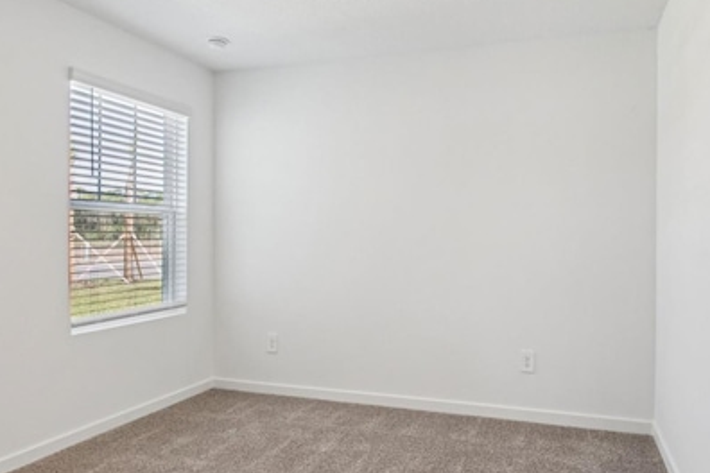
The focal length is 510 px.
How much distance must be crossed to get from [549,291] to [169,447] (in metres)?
2.35

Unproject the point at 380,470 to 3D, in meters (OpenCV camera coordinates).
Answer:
(0.14, 1.16, 2.52)

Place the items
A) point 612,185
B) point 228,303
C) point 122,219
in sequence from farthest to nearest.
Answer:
point 228,303 → point 122,219 → point 612,185

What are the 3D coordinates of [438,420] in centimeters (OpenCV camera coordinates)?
(54, 116, 317)

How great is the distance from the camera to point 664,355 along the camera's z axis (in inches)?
98.8

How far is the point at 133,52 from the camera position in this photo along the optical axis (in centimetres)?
339

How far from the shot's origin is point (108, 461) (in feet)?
9.13

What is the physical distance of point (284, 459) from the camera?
2.71 metres

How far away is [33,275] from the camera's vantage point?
284 centimetres

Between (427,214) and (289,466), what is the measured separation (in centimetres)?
170

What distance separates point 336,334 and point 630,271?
6.50 feet

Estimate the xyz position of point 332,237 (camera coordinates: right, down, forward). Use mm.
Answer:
(-135, 7, 3645)

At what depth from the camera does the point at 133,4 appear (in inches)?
115

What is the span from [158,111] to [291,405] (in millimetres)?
2167

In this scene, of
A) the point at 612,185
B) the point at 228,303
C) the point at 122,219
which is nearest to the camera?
the point at 612,185

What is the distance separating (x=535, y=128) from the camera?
3.07 m

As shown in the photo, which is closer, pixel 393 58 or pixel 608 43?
pixel 608 43

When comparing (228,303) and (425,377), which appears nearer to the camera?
(425,377)

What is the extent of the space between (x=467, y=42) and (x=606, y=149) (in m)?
1.10

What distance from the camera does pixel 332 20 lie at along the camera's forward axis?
2.98 m

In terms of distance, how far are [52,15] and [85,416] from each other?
218cm

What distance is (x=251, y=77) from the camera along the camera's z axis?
154 inches
